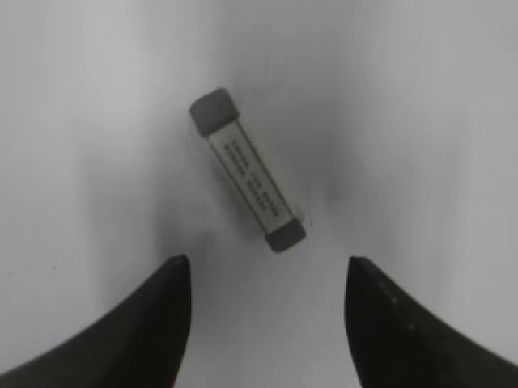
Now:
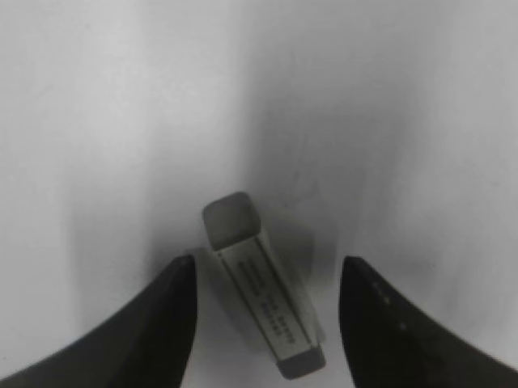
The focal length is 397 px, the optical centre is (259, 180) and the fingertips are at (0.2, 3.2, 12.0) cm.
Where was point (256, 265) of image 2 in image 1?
[240, 147]
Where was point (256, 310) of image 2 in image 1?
[243, 189]
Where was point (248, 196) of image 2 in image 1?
[227, 90]
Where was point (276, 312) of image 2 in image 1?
[260, 189]
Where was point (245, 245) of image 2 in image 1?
[229, 129]
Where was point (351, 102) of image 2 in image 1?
out of view
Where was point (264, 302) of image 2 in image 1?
[249, 181]
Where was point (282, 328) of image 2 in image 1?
[266, 203]
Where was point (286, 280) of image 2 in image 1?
[266, 160]
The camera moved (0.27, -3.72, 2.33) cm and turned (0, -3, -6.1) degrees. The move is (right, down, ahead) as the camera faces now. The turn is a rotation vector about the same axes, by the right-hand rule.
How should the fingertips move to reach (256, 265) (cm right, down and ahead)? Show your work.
In image 1: (240, 147)
Lens distortion: small
With the camera's turn undone = (240, 147) rotated by (0, 3, 6.1) degrees = (264, 146)
Parallax in y = 146 − 265 = -119 px
Pixels from centre = 146 − 180 = -34 px
Depth = (focal length × move down − pixels from centre × move ahead) / parallax = (397 × (-3.72) − (-34) × 2.33) / (-119) = (-1476.84 − (-79.22)) / (-119) = -1397.62 / (-119) = 11.7 cm
Right of the camera = (x − centre x) × depth / focal length = (256 − 259) × 11.7 / 397 = -0.1 cm
Down from the camera = (y − centre y) × depth / focal length = (265 − 180) × 11.7 / 397 = 2.5 cm
From the fingertips = (right, down, depth) − fingertips = (-0.1, 2.5, 11.7) − (0.2, 3.2, 12.0) = (-0.3, -0.7, -0.3) cm
Between the fingers? yes
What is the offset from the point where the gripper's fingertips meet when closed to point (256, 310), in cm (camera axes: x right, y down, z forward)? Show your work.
In image 1: (243, 189)
Lens distortion: small
With the camera's turn undone = (243, 189) rotated by (0, 3, 6.1) degrees = (263, 188)
Parallax in y = 188 − 310 = -122 px
Pixels from centre = 188 − 180 = 8 px
Depth = (focal length × move down − pixels from centre × move ahead) / parallax = (397 × (-3.72) − 8 × 2.33) / (-122) = (-1476.84 − 18.64) / (-122) = -1495.48 / (-122) = 12.3 cm
Right of the camera = (x − centre x) × depth / focal length = (256 − 259) × 12.3 / 397 = -0.1 cm
Down from the camera = (y − centre y) × depth / focal length = (310 − 180) × 12.3 / 397 = 4.0 cm
From the fingertips = (right, down, depth) − fingertips = (-0.1, 4.0, 12.3) − (0.2, 3.2, 12.0) = (-0.3, 0.8, 0.3) cm
Between the fingers? yes
